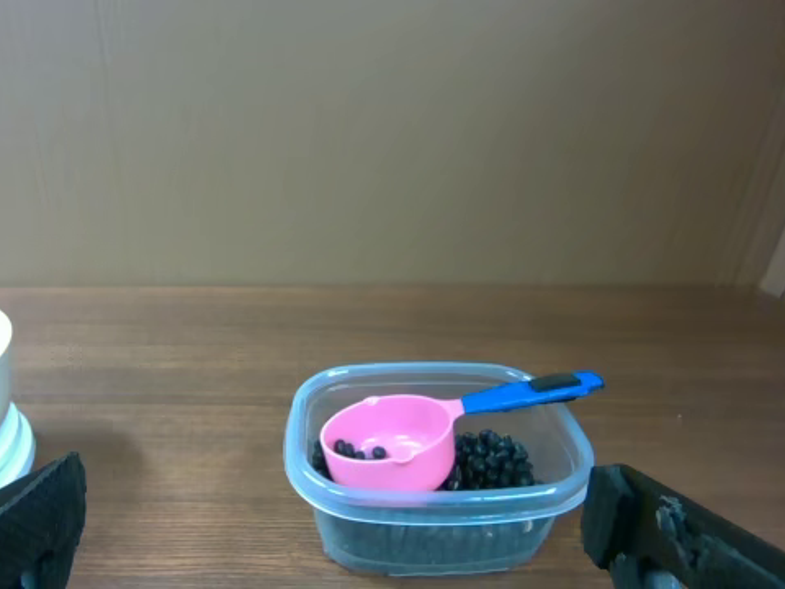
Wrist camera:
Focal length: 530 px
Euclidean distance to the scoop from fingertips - 9 inches
